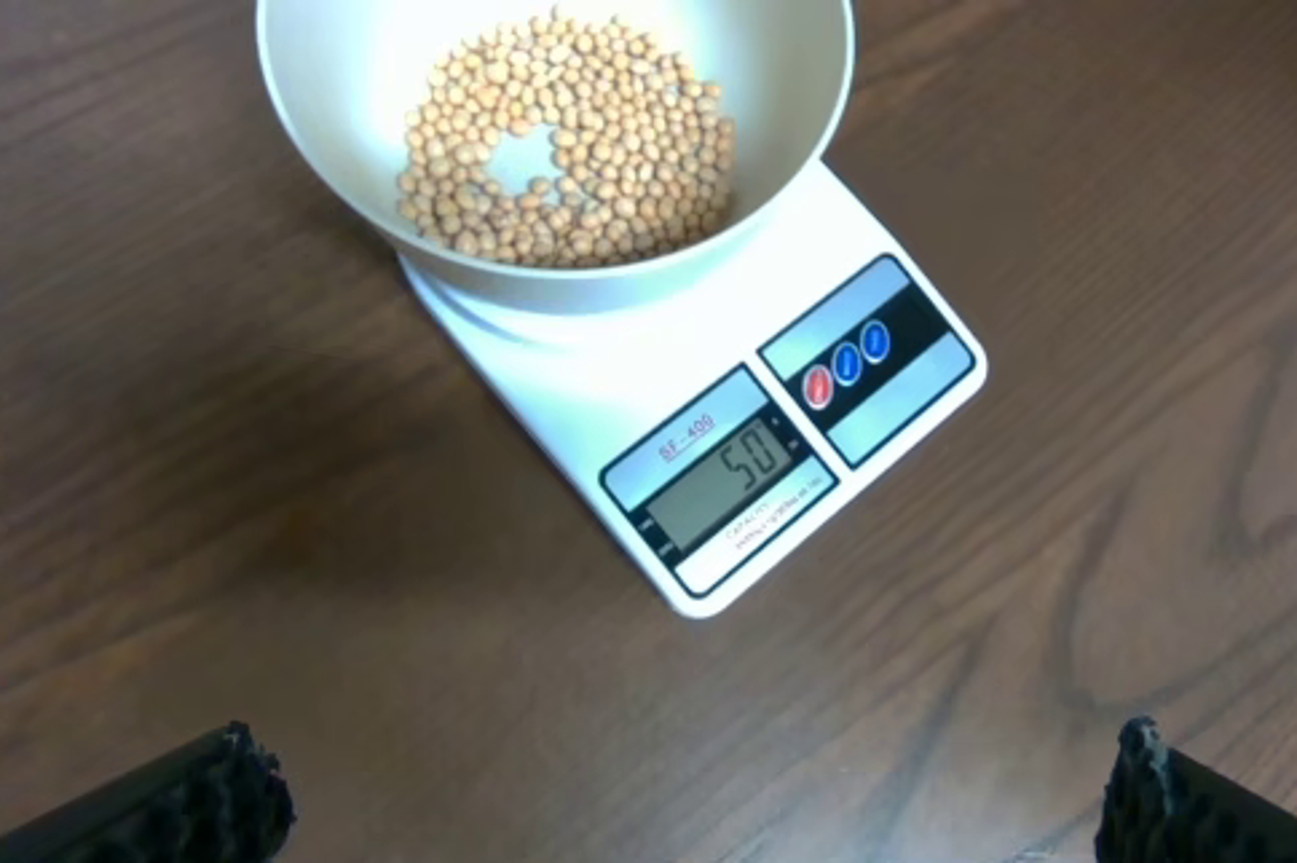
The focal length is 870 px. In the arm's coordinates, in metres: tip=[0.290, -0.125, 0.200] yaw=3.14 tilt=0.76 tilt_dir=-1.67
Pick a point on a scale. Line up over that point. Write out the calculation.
Scale: at (722, 403)
Where the gripper would land: (639, 763)
Error right in the picture ≈ 0.025 m
Error up in the picture ≈ 0.120 m
Picture right, in the arm's axes = (cos(yaw), sin(yaw)) = (cos(3.14), sin(3.14)) = (-1.000, 0.002)
Picture up, in the arm's axes = (-sin(yaw), cos(yaw)) = (-0.002, -1.000)
Move = error right × picture right + error up × picture up = 0.025 × (-1.000, 0.002) + 0.120 × (-0.002, -1.000) = (-0.025, -0.120) m
Goal = tip + move = (0.290, -0.125) + (-0.025, -0.120) = (0.265, -0.245) m
Distance to move = √((-0.025)² + (-0.120)²) = 0.123 m
Lined up before the move (within 0.02 m)? 0.123 ≥ 0.02, so no
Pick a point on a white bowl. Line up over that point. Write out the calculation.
White bowl: at (352, 52)
Where the gripper would land: (639, 763)
Error right in the picture ≈ -0.098 m
Error up in the picture ≈ 0.211 m
Picture right, in the arm's axes = (cos(yaw), sin(yaw)) = (cos(3.14), sin(3.14)) = (-1.000, 0.002)
Picture up, in the arm's axes = (-sin(yaw), cos(yaw)) = (-0.002, -1.000)
Move = error right × picture right + error up × picture up = -0.098 × (-1.000, 0.002) + 0.211 × (-0.002, -1.000) = (0.098, -0.211) m
Goal = tip + move = (0.290, -0.125) + (0.098, -0.211) = (0.388, -0.336) m
Distance to move = √(0.098² + (-0.211)²) = 0.233 m
Lined up before the move (within 0.02 m)? 0.233 ≥ 0.02, so no
